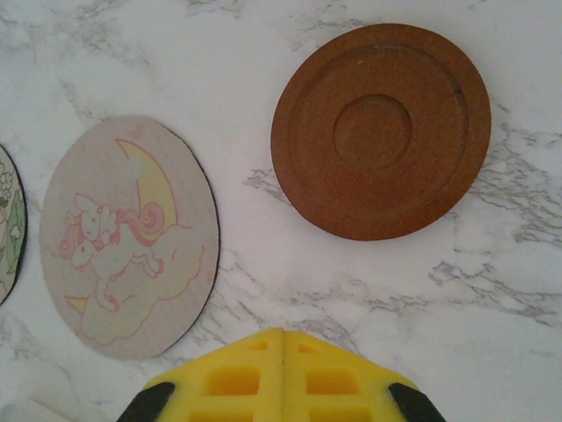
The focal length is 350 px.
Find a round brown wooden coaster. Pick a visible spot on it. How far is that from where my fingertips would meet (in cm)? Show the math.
Where the fingertips would meet: at (283, 347), depth: about 9.3 cm
Round brown wooden coaster: at (381, 127), depth: about 17.8 cm
Forward = object depth - fingertip depth = 17.8 - 9.3 = 8.5 cm
Right of the fingertips: about 5.1 cm
Down from the fingertips: about -8.0 cm
Total distance = sqrt(forward^2 + right^2 + down^2) = sqrt(8.5^2 + 5.1^2 + (-8.0)^2) = 12.7 cm
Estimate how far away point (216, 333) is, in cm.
22.3
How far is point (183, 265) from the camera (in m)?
0.230
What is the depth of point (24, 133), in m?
0.305
